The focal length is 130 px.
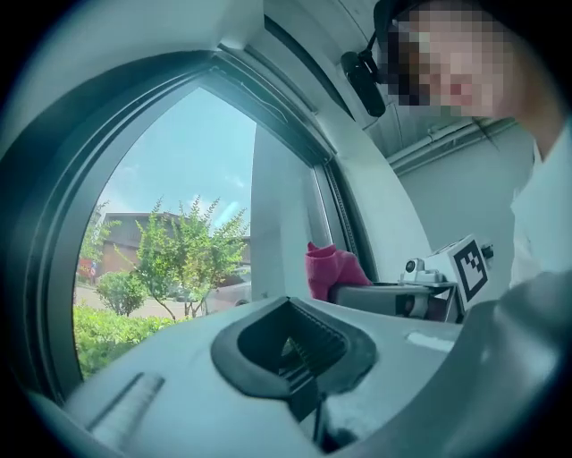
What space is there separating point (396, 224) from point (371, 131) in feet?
5.69

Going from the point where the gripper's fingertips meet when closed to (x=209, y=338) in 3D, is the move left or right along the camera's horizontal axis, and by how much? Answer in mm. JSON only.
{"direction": "left", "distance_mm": 44}

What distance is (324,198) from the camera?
624 millimetres

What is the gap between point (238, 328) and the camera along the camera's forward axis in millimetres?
59

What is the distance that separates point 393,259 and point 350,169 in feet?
1.59

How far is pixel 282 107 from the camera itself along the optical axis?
16.36 inches

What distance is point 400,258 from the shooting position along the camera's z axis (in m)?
0.41

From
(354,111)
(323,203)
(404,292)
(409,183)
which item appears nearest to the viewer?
(404,292)

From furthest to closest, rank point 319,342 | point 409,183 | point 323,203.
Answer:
point 409,183
point 323,203
point 319,342

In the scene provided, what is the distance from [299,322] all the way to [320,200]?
625 mm

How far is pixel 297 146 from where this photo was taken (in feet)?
1.97

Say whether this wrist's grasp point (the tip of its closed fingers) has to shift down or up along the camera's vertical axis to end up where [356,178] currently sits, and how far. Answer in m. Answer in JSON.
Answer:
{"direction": "up", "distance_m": 0.306}

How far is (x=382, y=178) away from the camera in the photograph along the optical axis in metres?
0.52

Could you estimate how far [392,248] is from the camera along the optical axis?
1.455 feet

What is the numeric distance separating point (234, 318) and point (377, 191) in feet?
2.19

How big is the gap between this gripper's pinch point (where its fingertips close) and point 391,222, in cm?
54.9

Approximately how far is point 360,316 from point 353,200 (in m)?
0.61

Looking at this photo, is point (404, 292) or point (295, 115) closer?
point (404, 292)

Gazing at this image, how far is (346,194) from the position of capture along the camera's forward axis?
59.5 cm

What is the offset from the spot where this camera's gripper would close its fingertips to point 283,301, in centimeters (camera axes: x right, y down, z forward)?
(-1.0, 0.2, -1.6)

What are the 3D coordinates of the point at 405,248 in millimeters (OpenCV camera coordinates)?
(445, 73, 409)

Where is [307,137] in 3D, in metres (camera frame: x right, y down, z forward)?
(0.091, -0.420, 0.545)

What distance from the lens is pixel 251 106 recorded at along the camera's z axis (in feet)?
1.29

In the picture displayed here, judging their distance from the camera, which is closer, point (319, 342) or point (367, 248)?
point (319, 342)

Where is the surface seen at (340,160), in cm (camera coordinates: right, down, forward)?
(30.7, -39.0, 69.0)

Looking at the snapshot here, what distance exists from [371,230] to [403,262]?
0.18 meters
